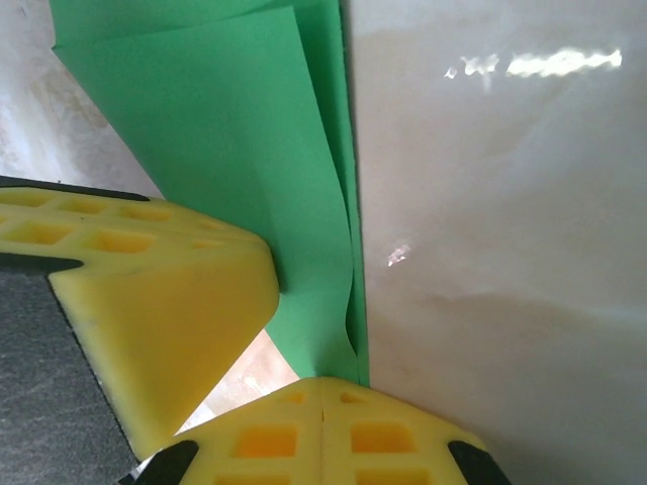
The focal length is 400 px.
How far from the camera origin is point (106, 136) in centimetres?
11.7

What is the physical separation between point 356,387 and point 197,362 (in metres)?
0.034

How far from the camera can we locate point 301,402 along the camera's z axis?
0.254 feet

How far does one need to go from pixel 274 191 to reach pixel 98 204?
40 mm

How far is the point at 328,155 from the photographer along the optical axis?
0.063 metres

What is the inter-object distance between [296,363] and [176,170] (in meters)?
0.054

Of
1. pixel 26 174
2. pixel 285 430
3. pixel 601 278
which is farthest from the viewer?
pixel 26 174

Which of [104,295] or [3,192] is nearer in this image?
[104,295]

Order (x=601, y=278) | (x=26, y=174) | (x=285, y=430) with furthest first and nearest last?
1. (x=26, y=174)
2. (x=285, y=430)
3. (x=601, y=278)

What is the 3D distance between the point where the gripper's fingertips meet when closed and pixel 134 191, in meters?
0.081

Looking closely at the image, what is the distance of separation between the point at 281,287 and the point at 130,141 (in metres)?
0.057

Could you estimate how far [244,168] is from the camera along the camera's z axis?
0.253 feet

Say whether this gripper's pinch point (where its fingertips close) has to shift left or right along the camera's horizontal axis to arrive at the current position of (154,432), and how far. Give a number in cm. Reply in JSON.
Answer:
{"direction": "left", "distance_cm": 2.6}

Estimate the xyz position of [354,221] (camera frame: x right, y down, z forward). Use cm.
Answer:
(0.5, -0.4, 6.6)

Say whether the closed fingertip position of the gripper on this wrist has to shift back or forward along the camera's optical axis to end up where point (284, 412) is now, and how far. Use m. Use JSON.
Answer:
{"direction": "back", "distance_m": 0.021}

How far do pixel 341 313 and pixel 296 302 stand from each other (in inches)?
0.46

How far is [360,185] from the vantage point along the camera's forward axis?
0.208ft

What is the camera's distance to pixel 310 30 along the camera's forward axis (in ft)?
0.185

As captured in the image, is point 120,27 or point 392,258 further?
point 120,27

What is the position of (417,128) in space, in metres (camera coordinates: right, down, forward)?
(0.013, -0.016, 0.054)

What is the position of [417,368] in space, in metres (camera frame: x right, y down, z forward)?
(0.017, 0.022, 0.071)

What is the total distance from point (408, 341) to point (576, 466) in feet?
0.097

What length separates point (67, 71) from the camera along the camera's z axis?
0.117 metres

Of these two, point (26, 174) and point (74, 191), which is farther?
point (26, 174)

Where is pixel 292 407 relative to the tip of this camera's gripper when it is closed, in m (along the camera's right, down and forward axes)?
(-0.007, -0.005, -0.019)

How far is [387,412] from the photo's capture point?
0.237ft

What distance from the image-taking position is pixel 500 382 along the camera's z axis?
6.0 cm
